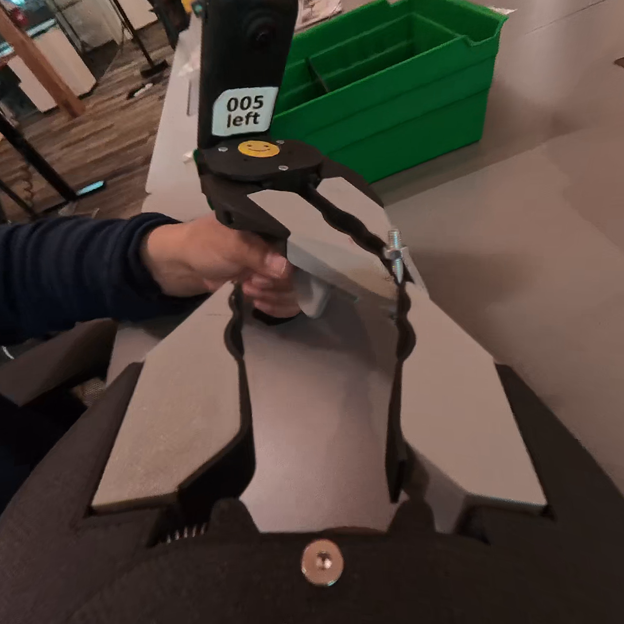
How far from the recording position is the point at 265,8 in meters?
0.175

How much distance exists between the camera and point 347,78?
47.1cm

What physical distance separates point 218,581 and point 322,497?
0.173 metres

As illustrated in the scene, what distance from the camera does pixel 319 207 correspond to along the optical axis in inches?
7.90

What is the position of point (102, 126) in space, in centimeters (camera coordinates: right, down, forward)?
(-216.1, -191.1, 378.7)

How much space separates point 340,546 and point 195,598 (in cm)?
2.0

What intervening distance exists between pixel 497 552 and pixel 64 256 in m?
0.384

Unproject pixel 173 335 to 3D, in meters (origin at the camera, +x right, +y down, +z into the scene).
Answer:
(-0.039, 0.007, 0.102)

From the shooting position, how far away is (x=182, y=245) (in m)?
0.283

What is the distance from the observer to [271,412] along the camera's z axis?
0.249 metres

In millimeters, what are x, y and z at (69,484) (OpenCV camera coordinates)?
(-43, 31, 64)

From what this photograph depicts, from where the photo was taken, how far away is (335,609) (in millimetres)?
45

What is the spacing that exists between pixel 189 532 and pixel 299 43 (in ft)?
1.718

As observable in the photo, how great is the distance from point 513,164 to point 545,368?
21.5cm

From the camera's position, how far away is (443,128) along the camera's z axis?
34.6cm

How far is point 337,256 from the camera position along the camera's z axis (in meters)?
0.162

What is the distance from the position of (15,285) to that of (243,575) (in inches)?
16.06

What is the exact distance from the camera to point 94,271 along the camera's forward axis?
32.9cm
